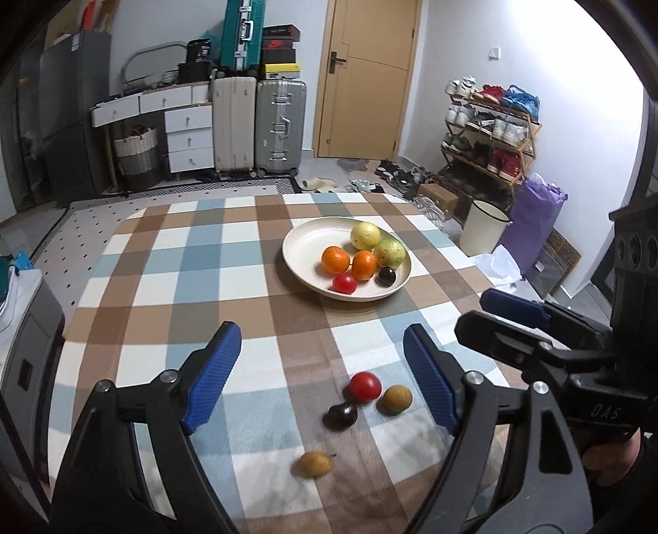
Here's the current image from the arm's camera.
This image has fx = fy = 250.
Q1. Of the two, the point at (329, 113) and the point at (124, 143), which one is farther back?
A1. the point at (329, 113)

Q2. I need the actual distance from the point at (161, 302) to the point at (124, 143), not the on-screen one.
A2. 1.72 meters

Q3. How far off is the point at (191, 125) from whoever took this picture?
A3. 1.38 meters

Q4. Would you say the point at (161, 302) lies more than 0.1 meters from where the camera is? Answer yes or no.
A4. yes

